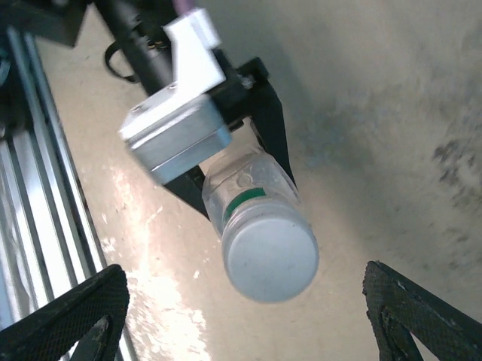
Lining my fingers up with the white cap at pixel (x=271, y=258) takes a sideways move of 10 millimeters to the right.
The along-axis distance from the fingertips to the white cap at pixel (x=271, y=258) works out to 20 millimeters.
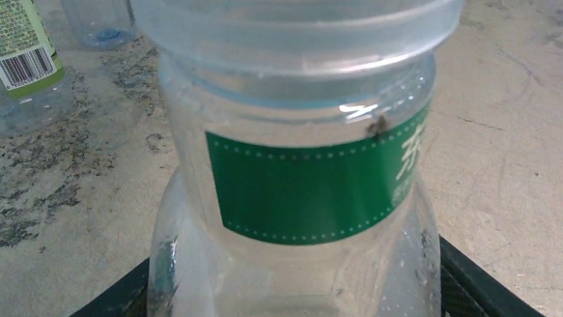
Lining my fingers up with the pale green label at pixel (x=16, y=36) takes a sideways move of 170 millimeters to the left.
The along-axis distance from the fingertips to the pale green label at pixel (x=16, y=36) works out to 148 millimeters.
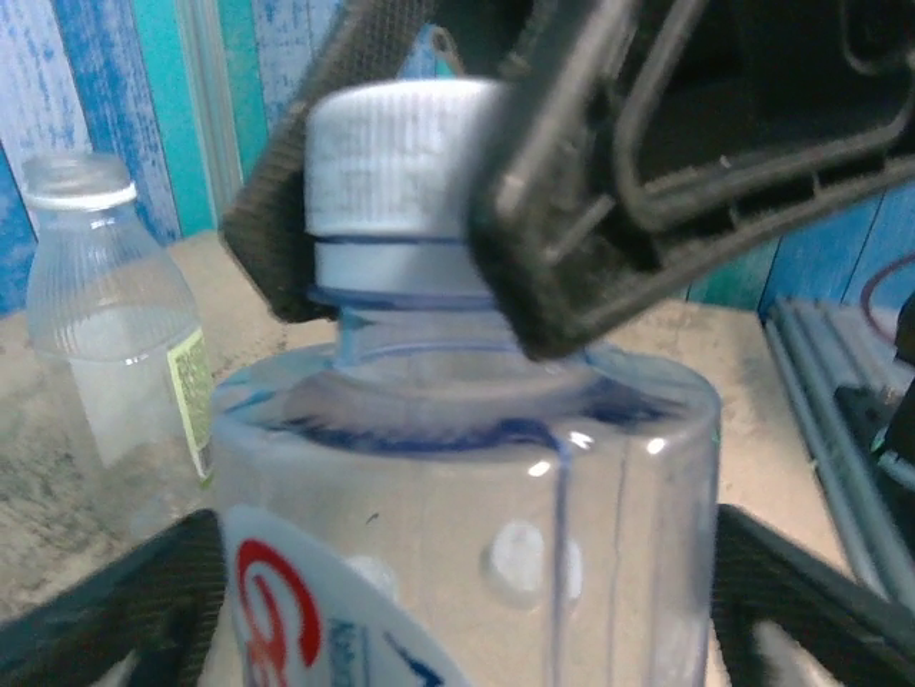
Lining my fingers up with the ribbed bottle at pixel (x=100, y=314) takes a sideways move of 156 millimeters to the left.
The along-axis distance from the fingertips to the ribbed bottle at pixel (x=100, y=314) works out to 147 millimeters.
